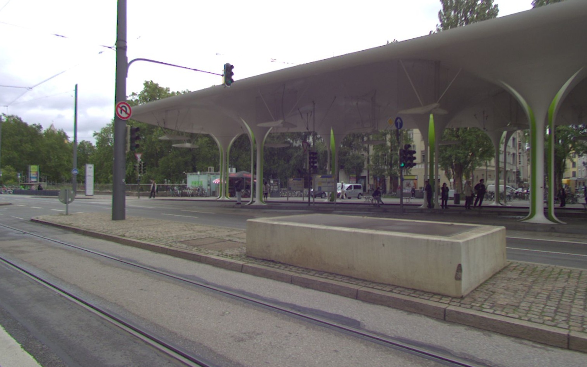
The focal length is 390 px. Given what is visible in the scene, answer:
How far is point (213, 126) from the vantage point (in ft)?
110

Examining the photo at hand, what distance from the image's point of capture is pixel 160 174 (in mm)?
76258

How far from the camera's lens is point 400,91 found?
22.4 metres

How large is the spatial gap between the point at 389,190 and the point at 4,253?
172 ft

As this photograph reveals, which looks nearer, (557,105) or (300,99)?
(557,105)

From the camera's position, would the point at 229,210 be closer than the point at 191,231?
No

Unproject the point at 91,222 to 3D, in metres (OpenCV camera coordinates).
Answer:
(-6.56, 1.22, 12.54)

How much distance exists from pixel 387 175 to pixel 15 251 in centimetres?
5134

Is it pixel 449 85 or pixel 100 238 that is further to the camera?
pixel 449 85

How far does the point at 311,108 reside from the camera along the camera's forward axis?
85.7ft

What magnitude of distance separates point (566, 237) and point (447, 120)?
520 inches

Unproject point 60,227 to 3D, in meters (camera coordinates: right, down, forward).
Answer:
(-7.04, 1.29, 11.64)

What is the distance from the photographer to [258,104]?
23.4m

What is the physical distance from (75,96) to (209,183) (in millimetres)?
16951

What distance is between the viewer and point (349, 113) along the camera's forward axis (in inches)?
1156

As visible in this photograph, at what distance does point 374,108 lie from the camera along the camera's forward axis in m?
26.8

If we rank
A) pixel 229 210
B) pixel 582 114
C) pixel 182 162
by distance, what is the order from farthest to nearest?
pixel 182 162
pixel 582 114
pixel 229 210

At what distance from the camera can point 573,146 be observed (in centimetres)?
3926

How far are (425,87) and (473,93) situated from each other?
9.36 ft

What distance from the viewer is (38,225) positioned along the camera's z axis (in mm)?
12634

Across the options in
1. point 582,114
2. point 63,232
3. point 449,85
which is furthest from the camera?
point 582,114

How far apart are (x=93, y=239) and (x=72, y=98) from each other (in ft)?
127

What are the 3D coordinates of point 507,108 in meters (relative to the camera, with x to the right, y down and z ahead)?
(15.27, -5.22, 27.50)
